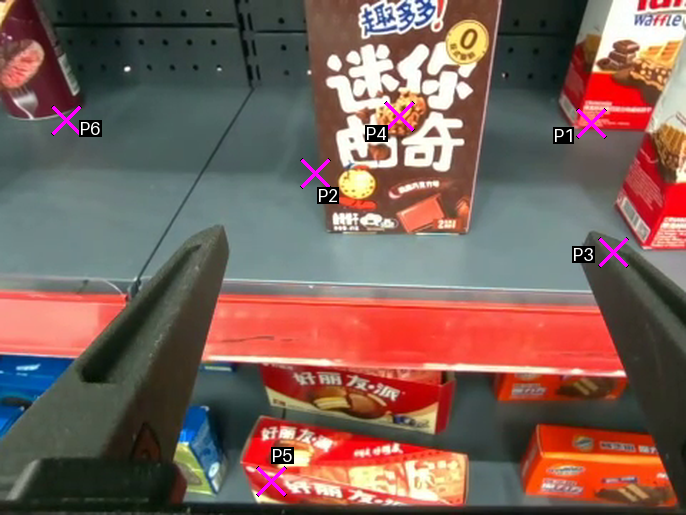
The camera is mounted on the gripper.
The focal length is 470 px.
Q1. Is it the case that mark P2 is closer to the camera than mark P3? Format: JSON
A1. {"result": false}

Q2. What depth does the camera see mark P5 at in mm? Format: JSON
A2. {"result_mm": 483}

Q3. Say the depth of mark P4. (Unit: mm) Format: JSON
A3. {"result_mm": 217}

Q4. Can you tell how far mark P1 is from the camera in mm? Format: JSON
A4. {"result_mm": 345}

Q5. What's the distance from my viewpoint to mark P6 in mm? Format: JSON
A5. {"result_mm": 425}

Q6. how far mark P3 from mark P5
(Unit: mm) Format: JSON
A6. {"result_mm": 464}

